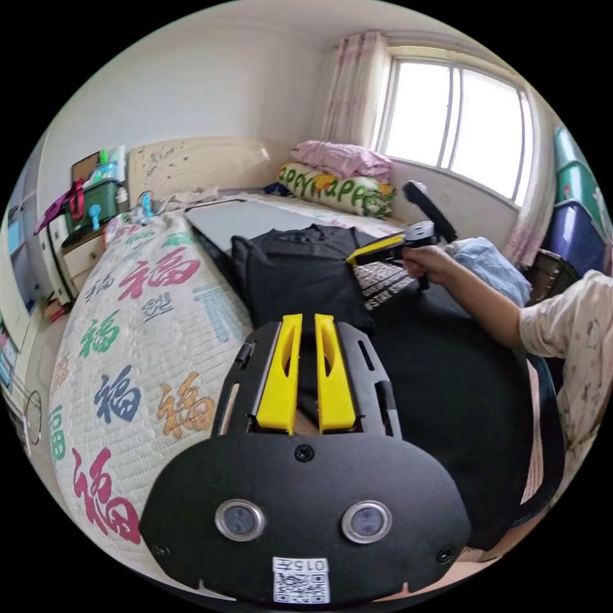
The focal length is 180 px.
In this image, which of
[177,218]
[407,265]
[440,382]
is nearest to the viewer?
[440,382]

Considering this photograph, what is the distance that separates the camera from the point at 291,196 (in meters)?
1.99

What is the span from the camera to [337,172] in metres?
1.46

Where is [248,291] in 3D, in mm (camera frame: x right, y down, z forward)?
(-125, -44, 362)

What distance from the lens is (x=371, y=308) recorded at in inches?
15.03

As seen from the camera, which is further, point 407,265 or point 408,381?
point 407,265

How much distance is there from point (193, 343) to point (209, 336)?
0.03m

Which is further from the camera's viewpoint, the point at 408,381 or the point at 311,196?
the point at 311,196

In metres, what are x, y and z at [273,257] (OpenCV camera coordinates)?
(-0.100, -0.163, 0.505)

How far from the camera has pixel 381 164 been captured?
1.42m

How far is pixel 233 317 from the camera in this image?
0.34m

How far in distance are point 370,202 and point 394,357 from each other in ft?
5.80

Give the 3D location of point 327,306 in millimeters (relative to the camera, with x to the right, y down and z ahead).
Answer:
(39, -12, 360)

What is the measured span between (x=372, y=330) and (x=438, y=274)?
0.754 ft

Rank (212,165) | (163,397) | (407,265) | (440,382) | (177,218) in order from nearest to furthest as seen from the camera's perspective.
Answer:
(163,397) < (440,382) < (407,265) < (177,218) < (212,165)

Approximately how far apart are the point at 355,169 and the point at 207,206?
4.609ft

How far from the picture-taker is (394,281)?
49.2 cm

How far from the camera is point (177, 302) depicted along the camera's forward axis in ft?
1.14

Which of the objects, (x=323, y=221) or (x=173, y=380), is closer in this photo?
(x=173, y=380)

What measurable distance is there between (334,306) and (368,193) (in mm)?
1653

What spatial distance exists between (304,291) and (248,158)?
262.8 centimetres

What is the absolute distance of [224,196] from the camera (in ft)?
5.72

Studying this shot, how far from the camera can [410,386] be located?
0.24 m
